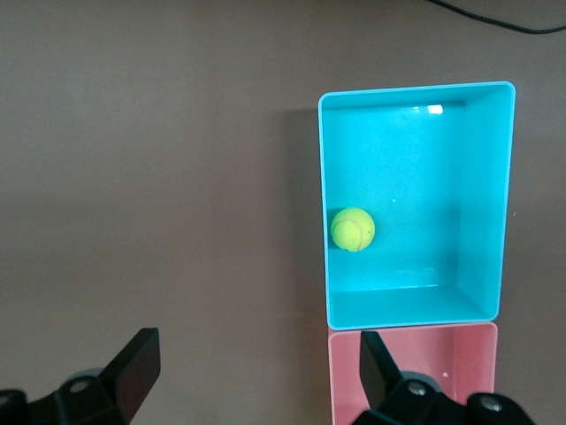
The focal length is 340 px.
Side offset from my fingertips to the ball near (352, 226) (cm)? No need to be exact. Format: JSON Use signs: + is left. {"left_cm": -11}
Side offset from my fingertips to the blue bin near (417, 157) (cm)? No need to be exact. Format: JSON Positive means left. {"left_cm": -22}
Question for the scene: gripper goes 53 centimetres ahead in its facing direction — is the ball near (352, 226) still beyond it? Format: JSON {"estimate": false}
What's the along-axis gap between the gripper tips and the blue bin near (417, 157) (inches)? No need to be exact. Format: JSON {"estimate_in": 14}
